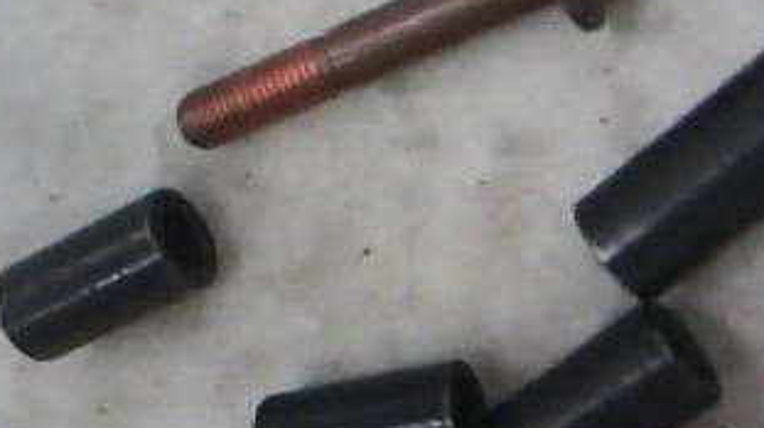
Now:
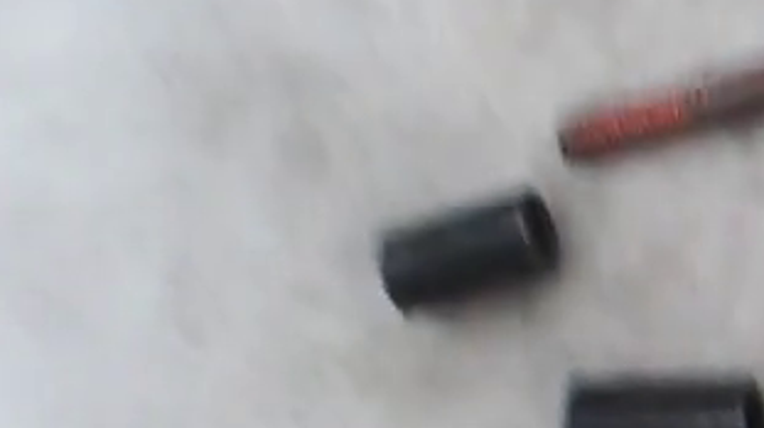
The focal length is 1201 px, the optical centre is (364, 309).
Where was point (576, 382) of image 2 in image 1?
[270, 390]
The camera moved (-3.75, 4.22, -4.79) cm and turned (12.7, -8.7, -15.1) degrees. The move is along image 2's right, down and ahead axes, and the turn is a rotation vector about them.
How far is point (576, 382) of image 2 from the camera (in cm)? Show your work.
Match in image 1: (270, 390)
Lens distortion: small
Without the rotation = (270, 390) rotated by (-12.7, 8.7, 15.1) degrees = (397, 659)
Shift in y = 659 - 382 = 277 px
Pixels from centre = 659 - 309 = 350 px
Depth = (focal length × move down - pixels from centre × move ahead) / shift = (1201 × 4.22 - 350 × (-4.79)) / 277 = (5068.22 - (-1676.5)) / 277 = 6744.72 / 277 = 24.3 cm
